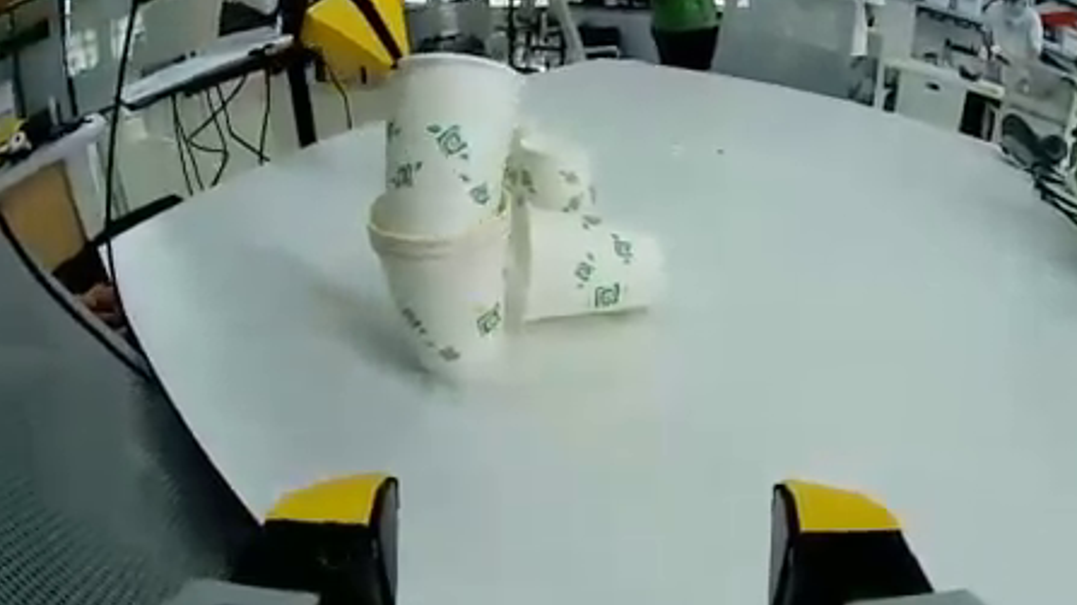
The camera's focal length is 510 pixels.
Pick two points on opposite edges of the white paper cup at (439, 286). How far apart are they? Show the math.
Physical span ≈ 6.1 cm
Edges: (386, 284), (504, 289)
Span in the image = √((504 − 386)² + (289 − 284)²) = 118 px
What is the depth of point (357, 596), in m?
0.06
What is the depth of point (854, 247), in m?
0.41
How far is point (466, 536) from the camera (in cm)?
18.0
